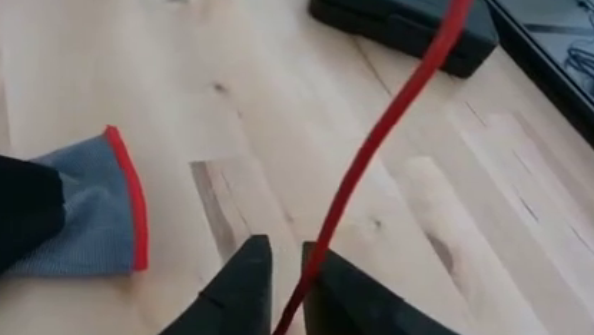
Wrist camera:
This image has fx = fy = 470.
the point at 454,56 depth ... 41 cm
the point at 46,302 depth ... 19 cm
the point at 245,152 depth ... 28 cm
the point at 179,208 depth ... 24 cm
